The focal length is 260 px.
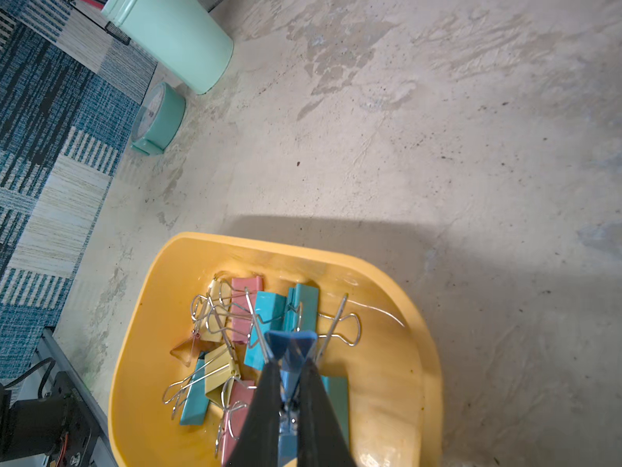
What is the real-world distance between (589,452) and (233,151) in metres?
0.36

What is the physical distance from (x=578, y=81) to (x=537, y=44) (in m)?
0.04

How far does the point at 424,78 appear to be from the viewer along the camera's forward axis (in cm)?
21.4

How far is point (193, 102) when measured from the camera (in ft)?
1.50

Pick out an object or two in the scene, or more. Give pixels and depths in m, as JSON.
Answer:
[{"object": "blue binder clip", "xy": [290, 343], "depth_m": 0.098}]

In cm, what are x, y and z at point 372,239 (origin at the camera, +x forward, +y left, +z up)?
(19.8, -4.4, -0.4)

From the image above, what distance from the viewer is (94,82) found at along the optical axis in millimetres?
608

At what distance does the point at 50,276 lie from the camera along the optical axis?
0.56m

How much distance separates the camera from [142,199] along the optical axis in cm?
46.0

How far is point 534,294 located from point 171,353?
287 millimetres

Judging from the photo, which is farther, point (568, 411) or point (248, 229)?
point (248, 229)

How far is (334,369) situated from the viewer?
18.2 cm

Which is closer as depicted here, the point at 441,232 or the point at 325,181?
the point at 441,232

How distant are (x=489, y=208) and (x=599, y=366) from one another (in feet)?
0.27

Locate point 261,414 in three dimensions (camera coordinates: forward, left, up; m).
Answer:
(0.069, 0.013, -0.045)

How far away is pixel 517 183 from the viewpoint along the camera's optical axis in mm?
161

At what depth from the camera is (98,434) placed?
31.4 cm

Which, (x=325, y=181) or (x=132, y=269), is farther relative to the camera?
(x=132, y=269)
